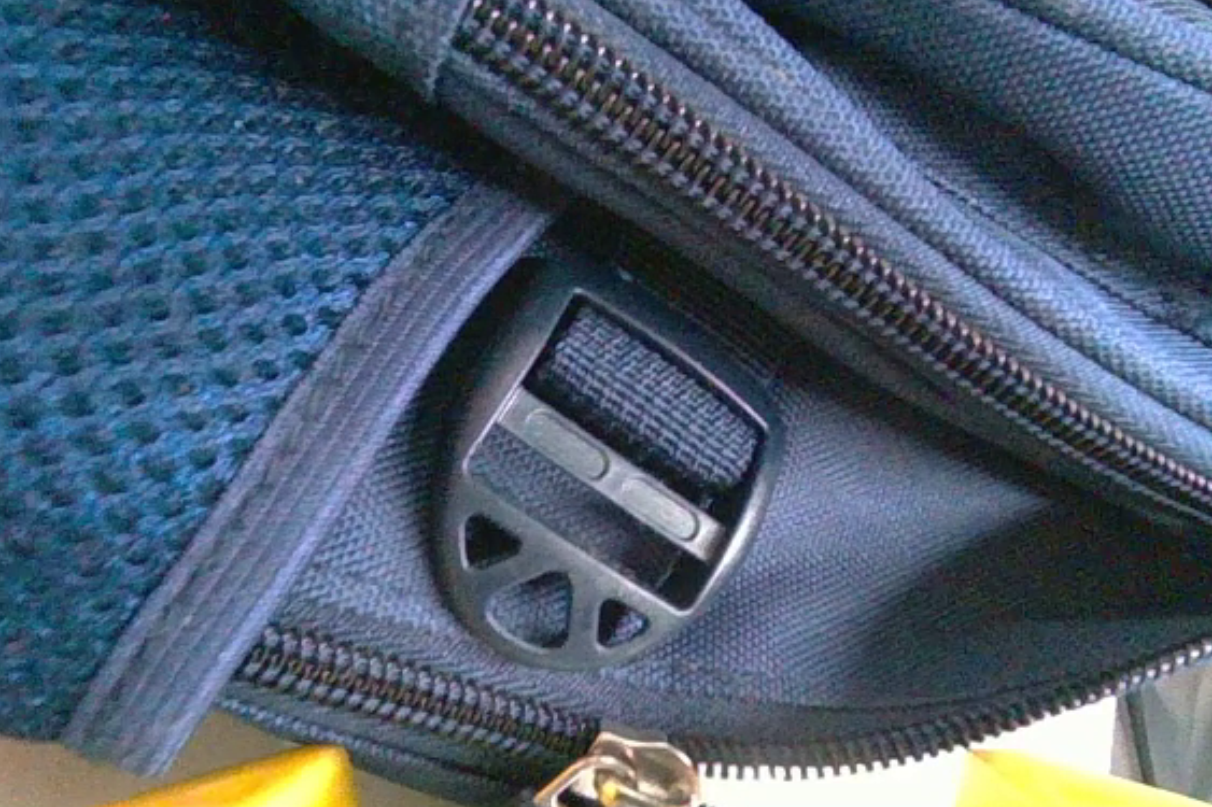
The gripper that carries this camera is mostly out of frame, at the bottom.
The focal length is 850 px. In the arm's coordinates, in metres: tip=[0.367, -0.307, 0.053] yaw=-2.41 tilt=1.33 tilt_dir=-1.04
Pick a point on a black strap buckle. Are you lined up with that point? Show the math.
Black strap buckle: pixel (603, 517)
Spot straight below the gripper: (654, 788)
Gap right in the picture ~ -0.021 m
Gap up in the picture ~ 0.017 m
Picture right, in the arm's axes = (cos(yaw), sin(yaw)) = (cos(-2.41), sin(-2.41)) = (-0.744, -0.668)
Picture up, in the arm's axes = (-sin(yaw), cos(yaw)) = (0.668, -0.744)
Move = gap right * picture right + gap up * picture up = -0.021 * (-0.744, -0.668) + 0.017 * (0.668, -0.744) = (0.027, 0.001) m
New position = tip + move = (0.367, -0.307) + (0.027, 0.001) = (0.394, -0.306) m
Distance to move = sqrt(0.027**2 + 0.001**2) = 0.027 m
Lined up (within 0.02 m)? 0.027 >= 0.02, so no
